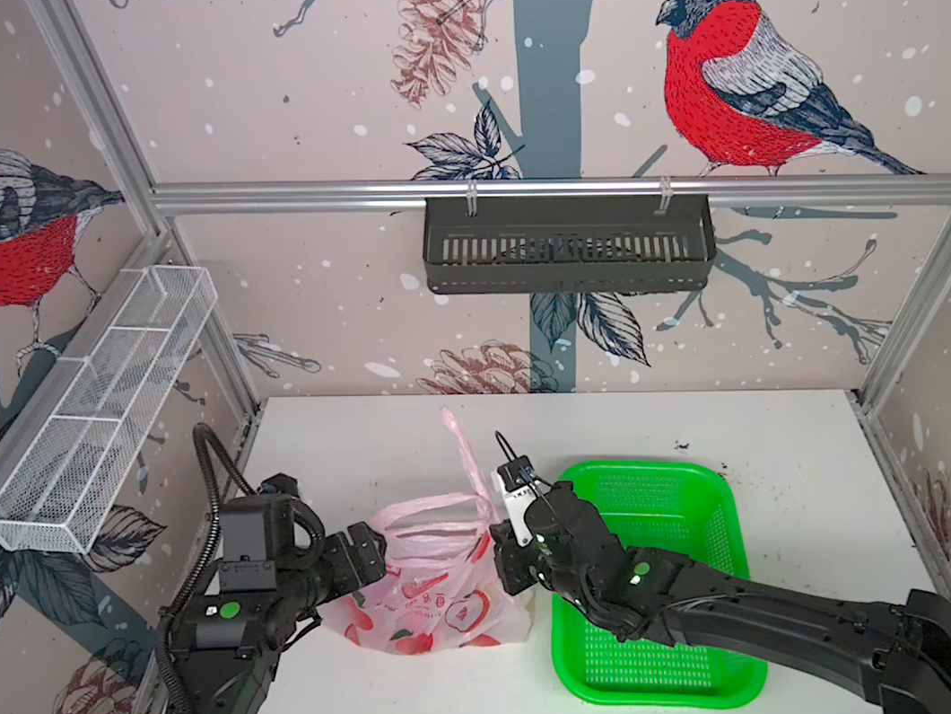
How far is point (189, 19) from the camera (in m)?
0.81
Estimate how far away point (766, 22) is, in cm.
83.5
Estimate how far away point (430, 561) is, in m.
0.82
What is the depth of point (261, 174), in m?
0.95
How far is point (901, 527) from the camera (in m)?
1.06
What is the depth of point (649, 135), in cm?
93.3
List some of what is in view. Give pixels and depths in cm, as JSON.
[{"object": "white wire mesh shelf", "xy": [100, 405], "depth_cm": 81.0}]
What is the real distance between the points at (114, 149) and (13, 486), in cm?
50.0
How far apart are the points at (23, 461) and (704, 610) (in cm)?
70.6
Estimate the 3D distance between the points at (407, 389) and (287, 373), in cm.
22.8
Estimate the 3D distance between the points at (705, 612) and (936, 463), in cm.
76.2
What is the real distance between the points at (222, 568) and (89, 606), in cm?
41.3
